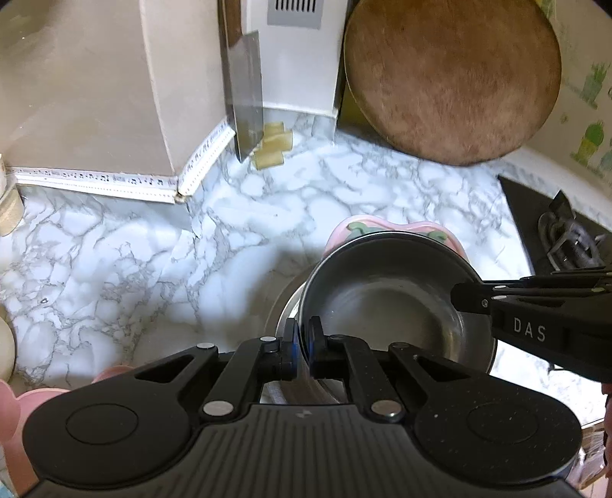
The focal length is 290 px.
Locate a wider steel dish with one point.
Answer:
(285,307)

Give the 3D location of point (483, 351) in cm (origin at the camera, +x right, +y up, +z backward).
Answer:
(11.5, -6.1, -15.0)

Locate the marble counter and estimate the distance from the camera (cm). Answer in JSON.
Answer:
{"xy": [153, 249], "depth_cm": 31.7}

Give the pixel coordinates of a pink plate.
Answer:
(383, 228)

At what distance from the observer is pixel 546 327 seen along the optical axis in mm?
82

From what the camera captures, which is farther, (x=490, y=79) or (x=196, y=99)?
(x=490, y=79)

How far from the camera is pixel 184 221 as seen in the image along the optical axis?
319mm

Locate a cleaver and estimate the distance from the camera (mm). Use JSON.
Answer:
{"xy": [247, 96], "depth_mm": 364}

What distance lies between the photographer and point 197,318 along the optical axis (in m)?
0.273

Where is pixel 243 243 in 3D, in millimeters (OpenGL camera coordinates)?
(-70, 14, -331)

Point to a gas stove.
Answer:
[566,238]

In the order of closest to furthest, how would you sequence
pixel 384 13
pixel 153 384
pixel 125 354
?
pixel 153 384 → pixel 125 354 → pixel 384 13

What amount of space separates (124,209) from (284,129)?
29.0 centimetres

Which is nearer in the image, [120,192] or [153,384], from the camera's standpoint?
[153,384]

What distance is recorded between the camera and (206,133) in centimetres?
32.8

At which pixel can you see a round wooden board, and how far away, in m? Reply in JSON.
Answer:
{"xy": [451, 77], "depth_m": 0.330}

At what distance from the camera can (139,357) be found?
0.786 ft

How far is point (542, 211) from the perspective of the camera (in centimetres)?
43.3

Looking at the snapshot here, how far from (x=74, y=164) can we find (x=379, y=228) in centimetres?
39.3

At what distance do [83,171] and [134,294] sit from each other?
193 mm

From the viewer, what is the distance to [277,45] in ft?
1.144

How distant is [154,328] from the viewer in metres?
0.260

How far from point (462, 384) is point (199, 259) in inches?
11.78
